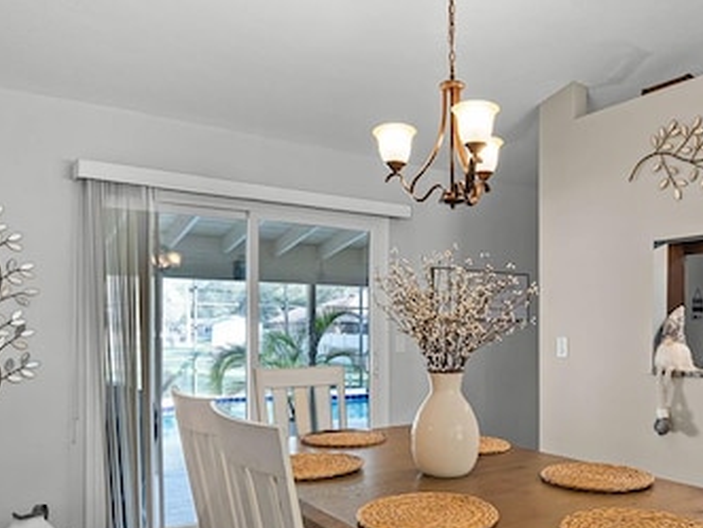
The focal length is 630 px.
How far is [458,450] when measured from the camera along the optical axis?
1678mm

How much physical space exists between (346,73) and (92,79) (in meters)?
1.21

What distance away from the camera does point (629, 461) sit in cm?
298

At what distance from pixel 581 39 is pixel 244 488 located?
2809 millimetres

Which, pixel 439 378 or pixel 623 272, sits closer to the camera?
pixel 439 378

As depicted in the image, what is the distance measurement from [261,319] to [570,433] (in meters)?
1.94

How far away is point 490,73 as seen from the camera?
3.43 m

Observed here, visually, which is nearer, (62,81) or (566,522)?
(566,522)

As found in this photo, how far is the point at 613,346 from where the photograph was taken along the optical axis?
313cm

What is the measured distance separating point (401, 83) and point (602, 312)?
1.64 meters

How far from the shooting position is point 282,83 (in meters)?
3.45

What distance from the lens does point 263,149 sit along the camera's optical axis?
157 inches

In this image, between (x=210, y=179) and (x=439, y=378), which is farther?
(x=210, y=179)

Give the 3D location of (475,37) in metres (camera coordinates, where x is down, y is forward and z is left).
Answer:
(-1.08, 3.11, -0.61)

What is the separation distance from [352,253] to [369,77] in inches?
48.6

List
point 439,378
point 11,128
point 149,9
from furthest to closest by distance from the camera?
point 11,128, point 149,9, point 439,378

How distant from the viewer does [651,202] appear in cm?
302

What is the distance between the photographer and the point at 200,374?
3695 millimetres

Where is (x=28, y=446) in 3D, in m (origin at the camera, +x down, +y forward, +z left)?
(0.90, 3.22, 1.55)

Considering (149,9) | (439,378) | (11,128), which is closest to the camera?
(439,378)

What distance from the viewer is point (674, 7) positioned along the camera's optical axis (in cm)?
287

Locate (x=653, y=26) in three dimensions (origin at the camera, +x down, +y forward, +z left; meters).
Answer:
(-1.14, 3.01, -1.47)

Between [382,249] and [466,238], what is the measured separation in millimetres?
812
